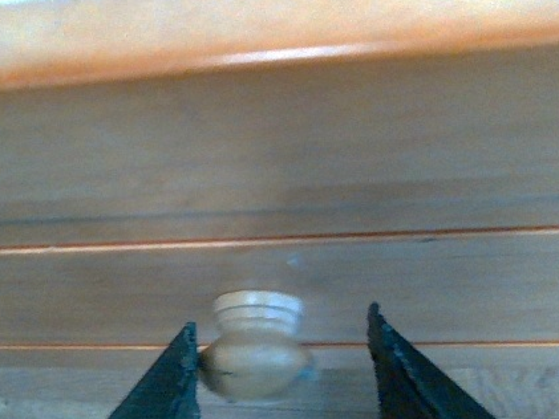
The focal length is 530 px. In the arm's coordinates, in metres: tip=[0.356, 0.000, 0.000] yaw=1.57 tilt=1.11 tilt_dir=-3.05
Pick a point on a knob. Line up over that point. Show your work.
Knob: at (255, 349)
Where the gripper would land: (276, 338)
Error right in the picture ≈ -0.004 m
Error up in the picture ≈ -0.002 m
Picture right, in the arm's axes = (cos(yaw), sin(yaw)) = (cos(1.57), sin(1.57)) = (0.001, 1.000)
Picture up, in the arm's axes = (-sin(yaw), cos(yaw)) = (-1.000, 0.001)
Move = error right × picture right + error up × picture up = -0.004 × (0.001, 1.000) + (-0.002) × (-1.000, 0.001) = (0.002, -0.004) m
Goal = tip + move = (0.356, 0.000) + (0.002, -0.004) = (0.358, -0.004) m
Length of the move = √(0.002² + (-0.004)²) = 0.004 m
Lined up to begin with (within 0.02 m)? 0.004 < 0.02, so yes
